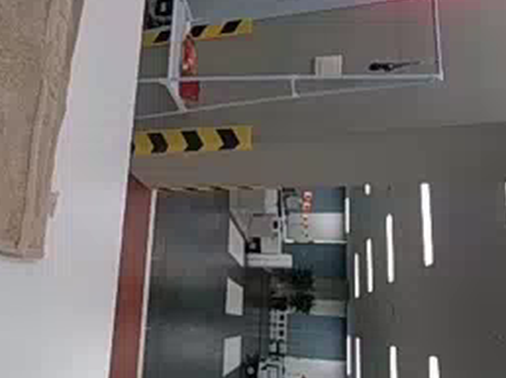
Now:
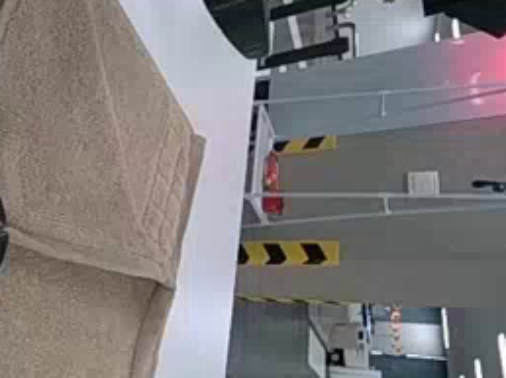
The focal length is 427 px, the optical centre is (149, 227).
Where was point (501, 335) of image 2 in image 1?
[388, 216]
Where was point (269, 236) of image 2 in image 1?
[187, 123]
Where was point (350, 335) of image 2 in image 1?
[266, 225]
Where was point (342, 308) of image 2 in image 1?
[258, 198]
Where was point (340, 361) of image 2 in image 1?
[257, 249]
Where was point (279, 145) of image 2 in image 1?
[197, 30]
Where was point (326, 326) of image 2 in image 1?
[245, 217]
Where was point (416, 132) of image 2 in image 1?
[325, 15]
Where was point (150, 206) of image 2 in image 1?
[35, 21]
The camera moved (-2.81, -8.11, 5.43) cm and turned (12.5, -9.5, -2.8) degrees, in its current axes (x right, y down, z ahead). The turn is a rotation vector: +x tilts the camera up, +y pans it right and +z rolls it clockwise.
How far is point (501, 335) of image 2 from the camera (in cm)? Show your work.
In image 1: (388, 216)
Lens distortion: small
With the camera's turn undone = (388, 216) rotated by (-12.5, 9.5, 2.8) degrees = (497, 330)
Disparity in y = 330 - 335 = -5 px, too small to triangulate
Estimated depth ≈ 697.2 cm
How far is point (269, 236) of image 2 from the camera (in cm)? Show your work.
In image 1: (187, 123)
Lens distortion: small
With the camera's turn undone = (187, 123) rotated by (-12.5, 9.5, 2.8) degrees = (261, 220)
Disparity in y = 220 - 236 = -16 px
Pixels from centre = 220 - 227 = -7 px
Depth = (focal length × move down - pixels from centre × move ahead) / disparity = (427 × (-8.11) - (-7) × 5.43) / (-16) = (-3462.97 - (-38.01)) / (-16) = -3424.96 / (-16) = 214.1 cm
